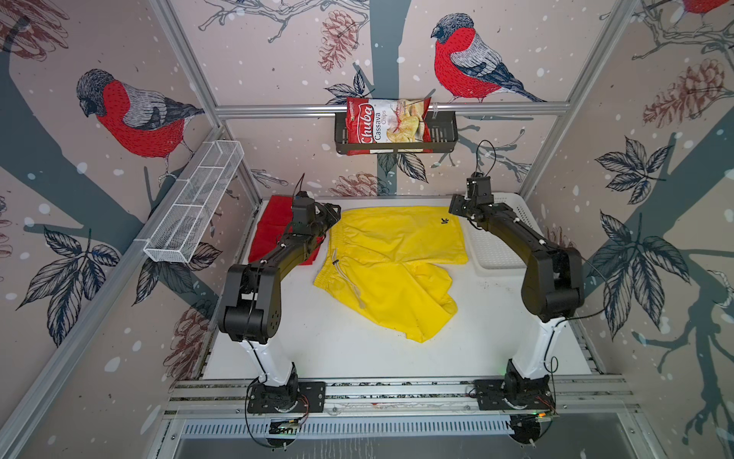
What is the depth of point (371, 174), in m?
1.222
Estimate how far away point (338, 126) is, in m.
0.942
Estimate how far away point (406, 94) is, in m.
0.960
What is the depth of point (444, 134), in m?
0.975
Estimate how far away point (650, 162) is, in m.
0.682
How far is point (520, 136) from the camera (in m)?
1.071
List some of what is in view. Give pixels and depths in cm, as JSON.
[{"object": "horizontal aluminium frame bar", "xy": [496, 108], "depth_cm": 96.0}, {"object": "red cassava chips bag", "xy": [369, 121], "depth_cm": 90.7}]
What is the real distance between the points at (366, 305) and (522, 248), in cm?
50.5
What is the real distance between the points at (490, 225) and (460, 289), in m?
0.337
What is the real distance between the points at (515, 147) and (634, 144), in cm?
41.8
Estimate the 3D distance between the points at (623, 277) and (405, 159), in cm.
80.1
